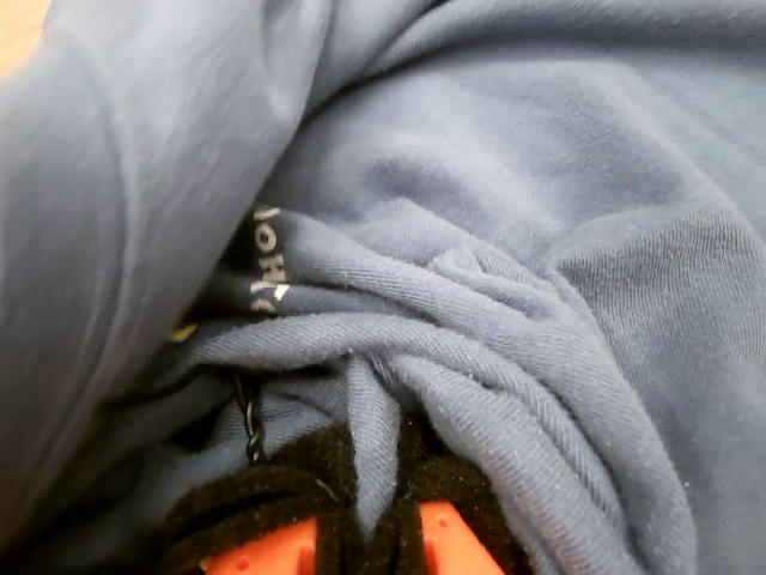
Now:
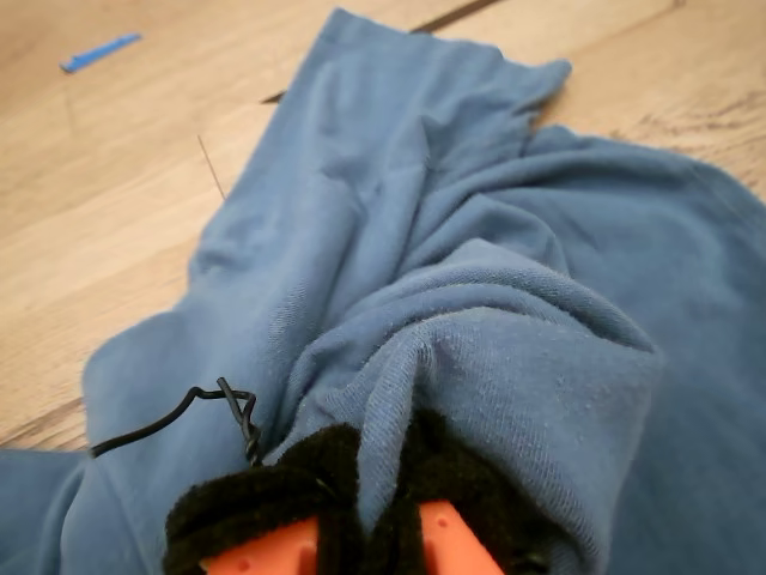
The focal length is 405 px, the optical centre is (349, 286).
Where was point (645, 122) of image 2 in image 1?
out of view
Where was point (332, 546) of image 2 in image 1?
on the gripper
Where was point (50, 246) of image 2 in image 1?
out of view
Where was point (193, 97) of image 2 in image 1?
out of view
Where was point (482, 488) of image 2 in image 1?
on the gripper
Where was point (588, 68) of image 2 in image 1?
out of view
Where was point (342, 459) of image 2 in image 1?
on the gripper
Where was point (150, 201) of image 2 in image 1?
out of view
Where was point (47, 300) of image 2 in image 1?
out of view
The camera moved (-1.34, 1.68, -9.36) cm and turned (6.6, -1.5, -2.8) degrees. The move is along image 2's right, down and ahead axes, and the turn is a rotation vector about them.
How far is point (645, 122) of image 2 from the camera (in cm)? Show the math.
Same point in image 1: out of view, so can't triangulate
Estimated depth ≈ 20.0 cm
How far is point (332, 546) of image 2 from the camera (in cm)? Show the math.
Same point in image 1: it moves with the camera, so can't triangulate
Estimated depth ≈ 7.0 cm
